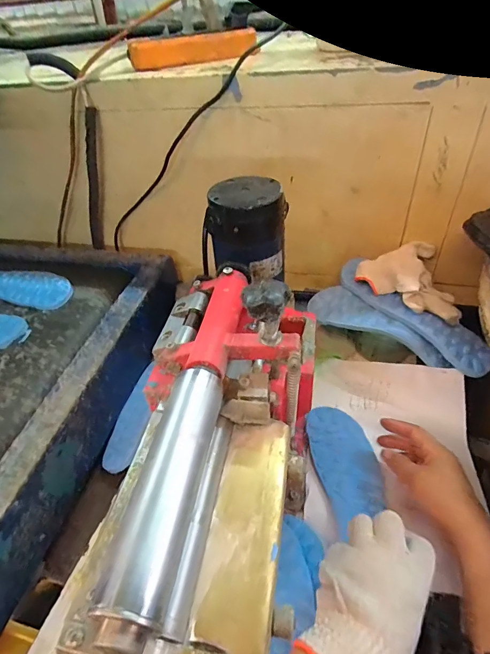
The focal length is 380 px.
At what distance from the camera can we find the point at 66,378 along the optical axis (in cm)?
49.9

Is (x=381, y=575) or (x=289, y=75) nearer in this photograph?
(x=381, y=575)

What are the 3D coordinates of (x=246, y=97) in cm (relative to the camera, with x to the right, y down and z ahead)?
(0.2, -30.5, 51.1)

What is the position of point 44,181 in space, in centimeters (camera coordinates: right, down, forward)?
(-38.0, -27.7, 73.0)

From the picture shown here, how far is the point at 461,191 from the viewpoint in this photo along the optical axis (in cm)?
52.2

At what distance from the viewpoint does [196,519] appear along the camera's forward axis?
0.268 meters

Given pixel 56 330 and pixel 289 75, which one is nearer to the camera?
pixel 289 75

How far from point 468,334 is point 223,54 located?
541 mm

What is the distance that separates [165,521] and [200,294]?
0.768ft

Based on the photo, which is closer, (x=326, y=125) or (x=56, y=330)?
(x=326, y=125)

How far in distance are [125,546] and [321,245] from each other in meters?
0.530

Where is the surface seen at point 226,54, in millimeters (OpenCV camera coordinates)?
(-29, -411, 579)

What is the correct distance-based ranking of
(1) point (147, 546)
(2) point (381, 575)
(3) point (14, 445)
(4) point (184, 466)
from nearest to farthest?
(1) point (147, 546), (4) point (184, 466), (2) point (381, 575), (3) point (14, 445)

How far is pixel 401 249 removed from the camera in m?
0.590

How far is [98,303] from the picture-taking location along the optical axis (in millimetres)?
635

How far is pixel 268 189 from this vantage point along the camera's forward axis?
443 millimetres

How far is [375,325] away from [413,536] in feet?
0.902

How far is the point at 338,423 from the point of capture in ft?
1.670

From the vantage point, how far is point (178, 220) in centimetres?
68.0

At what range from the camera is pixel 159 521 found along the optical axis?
0.733 ft

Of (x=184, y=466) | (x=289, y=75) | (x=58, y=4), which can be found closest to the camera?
(x=184, y=466)

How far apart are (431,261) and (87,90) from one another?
1.892 ft

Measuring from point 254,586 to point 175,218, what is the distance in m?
0.578
